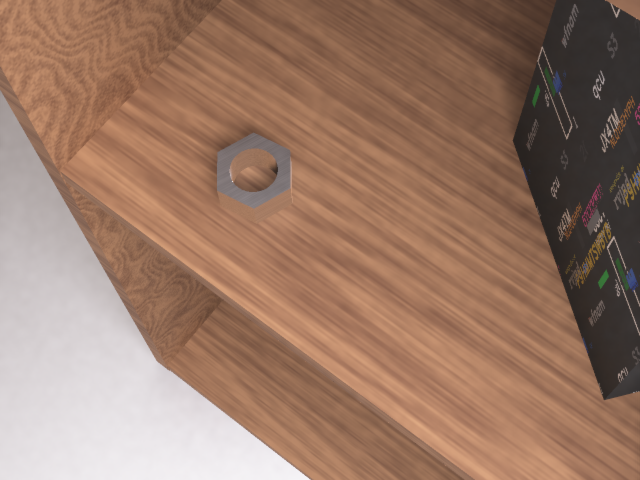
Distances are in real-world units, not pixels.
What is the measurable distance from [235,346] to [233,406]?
36mm

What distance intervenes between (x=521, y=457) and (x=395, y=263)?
0.257 ft

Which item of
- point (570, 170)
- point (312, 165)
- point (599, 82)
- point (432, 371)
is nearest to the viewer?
point (599, 82)

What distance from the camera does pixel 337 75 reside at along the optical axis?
16.08 inches

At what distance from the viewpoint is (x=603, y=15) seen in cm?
28.2

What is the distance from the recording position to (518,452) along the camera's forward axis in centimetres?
35.3

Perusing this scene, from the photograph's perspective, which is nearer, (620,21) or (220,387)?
(620,21)

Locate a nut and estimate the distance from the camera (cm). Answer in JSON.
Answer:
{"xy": [249, 157], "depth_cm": 38.8}

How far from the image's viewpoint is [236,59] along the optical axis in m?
0.412

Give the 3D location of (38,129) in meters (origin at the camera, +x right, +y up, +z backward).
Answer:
(-0.095, 0.037, -0.367)

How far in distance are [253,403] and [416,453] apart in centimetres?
9.8

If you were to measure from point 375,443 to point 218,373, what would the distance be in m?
0.100

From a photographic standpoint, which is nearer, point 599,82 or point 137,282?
point 599,82

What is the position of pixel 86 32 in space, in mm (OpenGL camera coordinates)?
(-77, 68, -356)

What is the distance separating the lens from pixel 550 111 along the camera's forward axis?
344mm

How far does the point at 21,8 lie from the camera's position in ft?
1.049

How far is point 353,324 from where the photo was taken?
0.371 meters

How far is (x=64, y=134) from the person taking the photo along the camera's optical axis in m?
0.383
